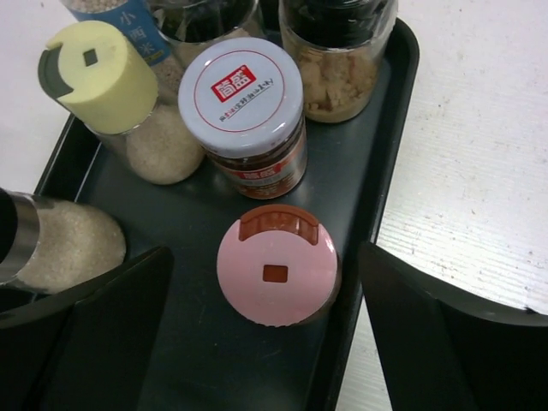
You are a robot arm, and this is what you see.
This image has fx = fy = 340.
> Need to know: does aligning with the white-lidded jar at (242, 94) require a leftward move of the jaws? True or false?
true
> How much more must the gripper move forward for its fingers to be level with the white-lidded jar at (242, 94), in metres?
Around 0.063 metres to go.
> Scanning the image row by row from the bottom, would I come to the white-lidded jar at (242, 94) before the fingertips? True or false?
False.
